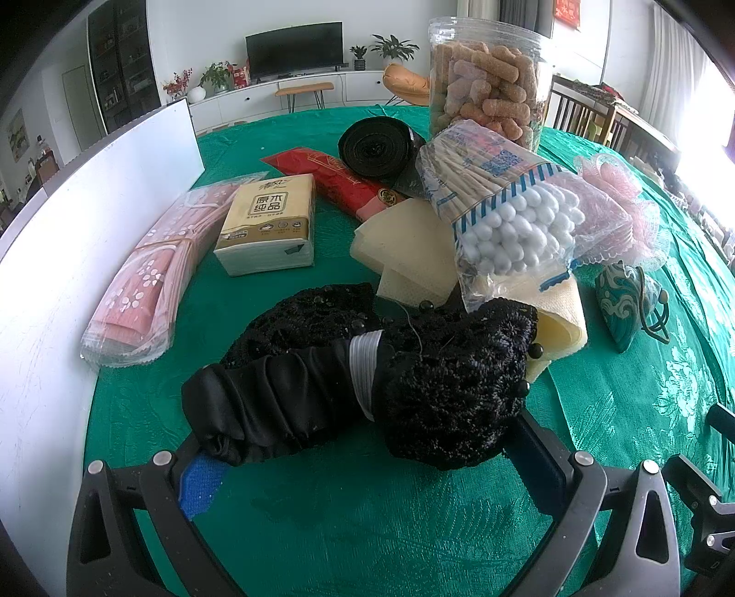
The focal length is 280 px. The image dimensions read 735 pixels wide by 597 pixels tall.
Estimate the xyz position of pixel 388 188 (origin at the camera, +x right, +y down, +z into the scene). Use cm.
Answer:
(1.1, -8.0, 16.5)

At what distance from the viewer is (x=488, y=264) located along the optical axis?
9.0cm

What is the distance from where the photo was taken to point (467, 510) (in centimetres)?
8.5

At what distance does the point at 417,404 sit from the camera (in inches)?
3.04

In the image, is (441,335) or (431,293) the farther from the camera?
(431,293)

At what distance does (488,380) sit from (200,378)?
8.6 cm

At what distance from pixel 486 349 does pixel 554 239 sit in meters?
0.04

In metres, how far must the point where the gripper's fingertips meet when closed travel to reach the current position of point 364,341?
0.05

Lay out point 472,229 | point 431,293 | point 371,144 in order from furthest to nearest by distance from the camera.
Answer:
point 371,144, point 431,293, point 472,229

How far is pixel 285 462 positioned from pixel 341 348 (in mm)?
53

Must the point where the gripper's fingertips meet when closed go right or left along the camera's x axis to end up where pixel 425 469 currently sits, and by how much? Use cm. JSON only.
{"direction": "right", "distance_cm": 2.1}

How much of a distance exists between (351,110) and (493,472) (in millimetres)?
495

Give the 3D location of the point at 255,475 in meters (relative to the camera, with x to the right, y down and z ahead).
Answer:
(-0.046, 0.063, 0.092)

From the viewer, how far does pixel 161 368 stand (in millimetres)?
117

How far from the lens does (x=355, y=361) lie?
0.09 metres

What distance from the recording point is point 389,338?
3.64 inches

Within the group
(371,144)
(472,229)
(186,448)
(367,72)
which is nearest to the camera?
(186,448)

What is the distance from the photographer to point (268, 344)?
94 millimetres

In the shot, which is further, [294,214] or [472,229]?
[294,214]

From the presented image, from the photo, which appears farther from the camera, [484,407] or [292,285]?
[292,285]

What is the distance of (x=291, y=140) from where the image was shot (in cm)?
29.1

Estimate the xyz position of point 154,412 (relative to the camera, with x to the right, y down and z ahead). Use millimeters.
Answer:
(-107, 48, 103)

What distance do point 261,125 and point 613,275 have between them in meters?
0.48

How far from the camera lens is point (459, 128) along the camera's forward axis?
0.13 meters

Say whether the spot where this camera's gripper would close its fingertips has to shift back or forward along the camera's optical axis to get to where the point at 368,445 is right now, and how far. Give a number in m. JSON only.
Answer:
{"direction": "back", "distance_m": 0.029}

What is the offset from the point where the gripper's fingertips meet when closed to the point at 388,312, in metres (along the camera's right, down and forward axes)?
(0.008, -0.036, 0.005)
